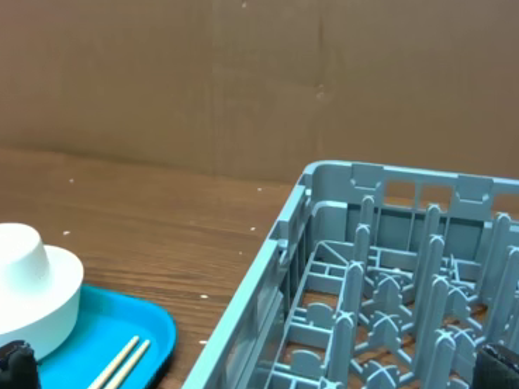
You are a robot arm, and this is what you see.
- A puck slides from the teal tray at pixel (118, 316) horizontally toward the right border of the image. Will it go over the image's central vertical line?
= yes
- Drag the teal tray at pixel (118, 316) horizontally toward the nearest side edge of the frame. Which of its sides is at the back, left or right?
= right
